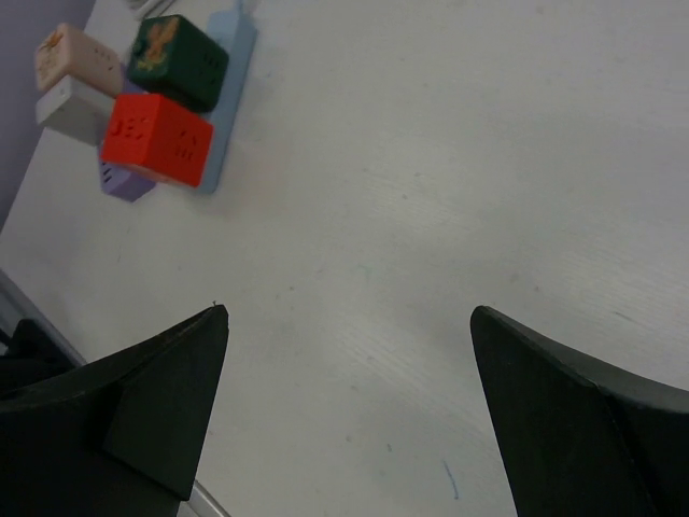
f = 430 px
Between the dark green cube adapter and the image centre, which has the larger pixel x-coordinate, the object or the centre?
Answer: The centre
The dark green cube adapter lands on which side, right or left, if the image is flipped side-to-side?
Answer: Right
